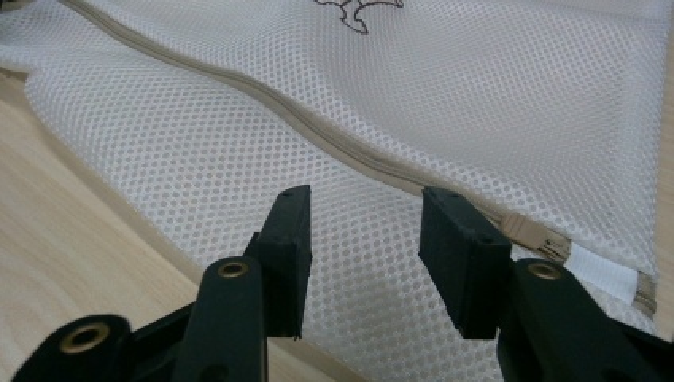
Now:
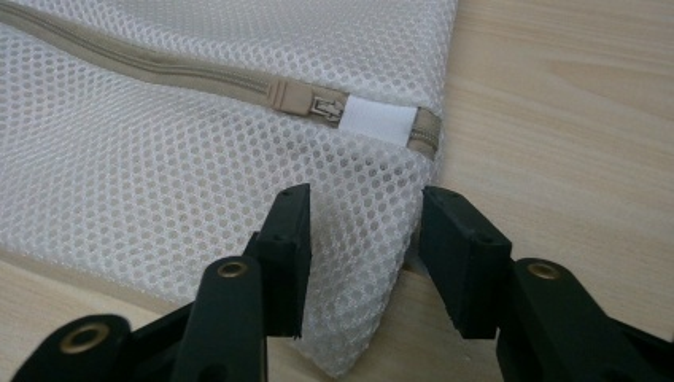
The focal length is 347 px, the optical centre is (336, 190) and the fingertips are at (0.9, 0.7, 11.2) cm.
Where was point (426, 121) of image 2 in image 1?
[646, 286]
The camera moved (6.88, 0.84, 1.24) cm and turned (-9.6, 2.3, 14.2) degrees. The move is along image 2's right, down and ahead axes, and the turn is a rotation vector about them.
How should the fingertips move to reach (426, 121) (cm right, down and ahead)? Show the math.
Same point in image 1: (646, 286)
Lens distortion: small
Without the rotation = (646, 286) rotated by (9.6, -2.3, -14.2) degrees = (624, 151)
Parallax in x = 624 - 426 = 198 px
Pixels from centre = 624 - 336 = 288 px
Depth = (focal length · move right - pixels from centre · move ahead) / parallax = (347 · 6.88 - 288 · 1.24) / 198 = (2387.36 - 357.12) / 198 = 2030.24 / 198 = 10.3 cm
Right of the camera = (x - centre x) · depth / focal length = (426 - 336) · 10.3 / 347 = 2.7 cm
Down from the camera = (y - centre y) · depth / focal length = (121 - 190) · 10.3 / 347 = -2.0 cm
From the fingertips = (right, down, depth) - fingertips = (2.7, -2.0, 10.3) - (0.9, 0.7, 11.2) = (1.8, -2.7, -0.9) cm
Between the fingers? no
